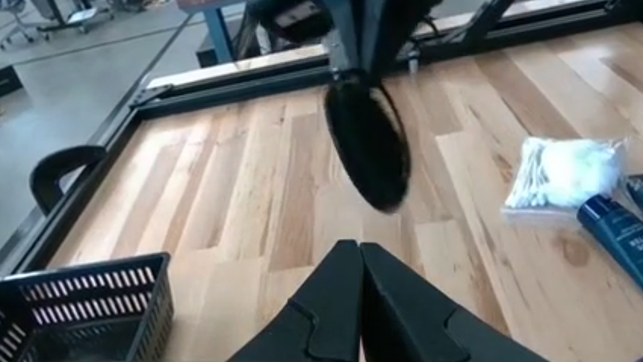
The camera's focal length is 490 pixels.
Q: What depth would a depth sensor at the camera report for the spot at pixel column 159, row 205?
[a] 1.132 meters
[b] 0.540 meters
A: [b]
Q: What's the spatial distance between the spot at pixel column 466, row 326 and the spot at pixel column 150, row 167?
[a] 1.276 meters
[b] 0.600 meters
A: [b]
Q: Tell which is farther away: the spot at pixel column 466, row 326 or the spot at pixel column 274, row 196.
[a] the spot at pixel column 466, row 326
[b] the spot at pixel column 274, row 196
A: [b]
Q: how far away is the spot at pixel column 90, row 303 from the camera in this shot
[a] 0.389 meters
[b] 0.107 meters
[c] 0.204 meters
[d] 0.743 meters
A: [a]
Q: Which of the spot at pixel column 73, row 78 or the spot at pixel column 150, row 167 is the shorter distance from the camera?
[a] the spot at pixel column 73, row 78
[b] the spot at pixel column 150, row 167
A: [b]
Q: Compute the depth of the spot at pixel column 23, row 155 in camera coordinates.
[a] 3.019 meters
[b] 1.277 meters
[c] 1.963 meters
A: [a]
